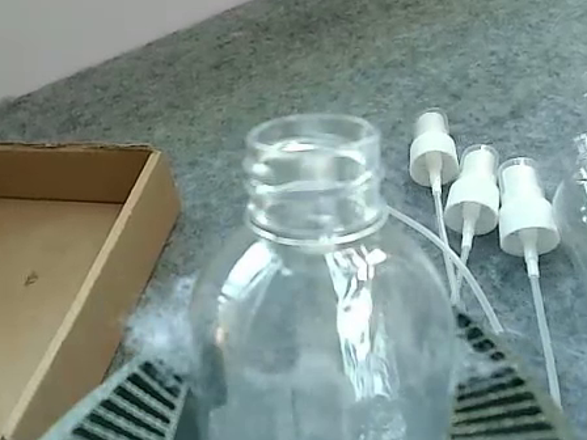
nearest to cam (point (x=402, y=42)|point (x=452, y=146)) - Point (x=452, y=146)
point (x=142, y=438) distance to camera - 9.3 cm
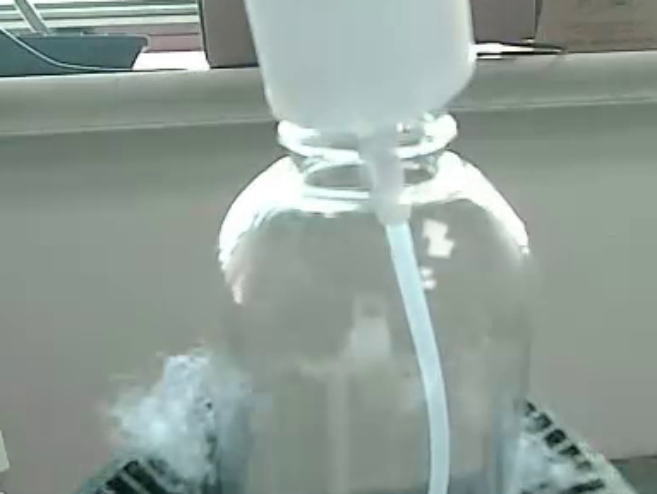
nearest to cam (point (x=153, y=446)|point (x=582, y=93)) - Point (x=153, y=446)
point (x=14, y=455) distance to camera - 44.6 cm
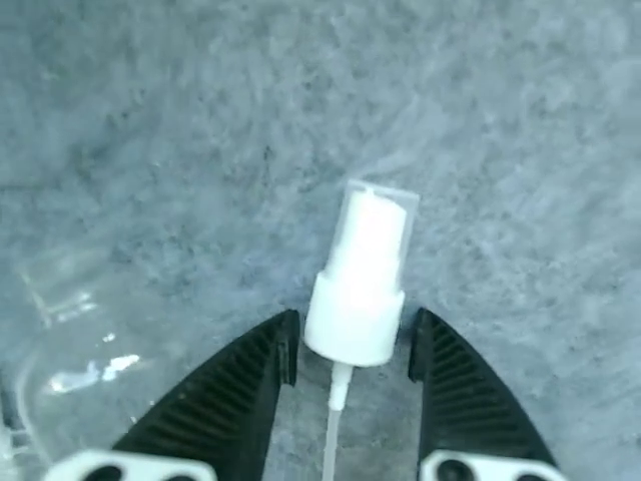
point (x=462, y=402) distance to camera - 9.1 cm
